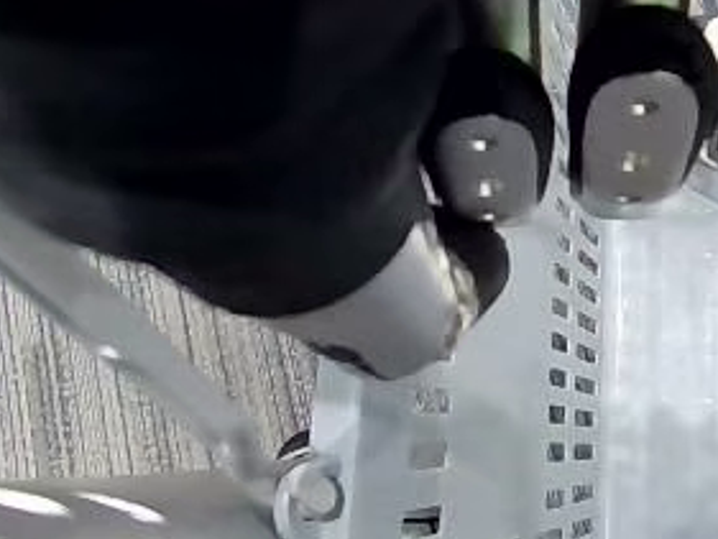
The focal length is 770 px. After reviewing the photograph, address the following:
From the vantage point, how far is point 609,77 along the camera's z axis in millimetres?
80

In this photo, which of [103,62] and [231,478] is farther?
[231,478]

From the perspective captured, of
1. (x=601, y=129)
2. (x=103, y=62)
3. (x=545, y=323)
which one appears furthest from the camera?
(x=545, y=323)

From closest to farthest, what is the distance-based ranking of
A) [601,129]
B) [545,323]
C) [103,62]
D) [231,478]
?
[103,62] → [601,129] → [231,478] → [545,323]

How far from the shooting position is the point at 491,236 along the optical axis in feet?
0.367

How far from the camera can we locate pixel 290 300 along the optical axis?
0.279 ft

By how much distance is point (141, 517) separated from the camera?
0.102 m

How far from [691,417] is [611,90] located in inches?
10.45

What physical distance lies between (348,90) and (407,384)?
0.091 meters

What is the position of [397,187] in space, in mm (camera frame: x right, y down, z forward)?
(4, -8, 75)

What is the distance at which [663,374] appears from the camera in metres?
0.313

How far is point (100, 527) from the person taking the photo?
94mm

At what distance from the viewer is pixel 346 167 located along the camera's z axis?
0.223 ft

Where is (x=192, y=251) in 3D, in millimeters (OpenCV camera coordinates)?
(-15, -2, 74)

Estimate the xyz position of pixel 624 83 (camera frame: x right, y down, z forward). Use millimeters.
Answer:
(29, -20, 80)

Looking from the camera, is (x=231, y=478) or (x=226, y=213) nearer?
(x=226, y=213)

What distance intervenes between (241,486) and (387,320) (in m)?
0.052

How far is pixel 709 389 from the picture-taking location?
12.08 inches

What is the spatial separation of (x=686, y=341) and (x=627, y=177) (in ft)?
0.809

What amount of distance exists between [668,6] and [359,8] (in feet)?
0.143

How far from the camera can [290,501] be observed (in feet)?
0.404

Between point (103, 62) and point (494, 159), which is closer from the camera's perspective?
point (103, 62)
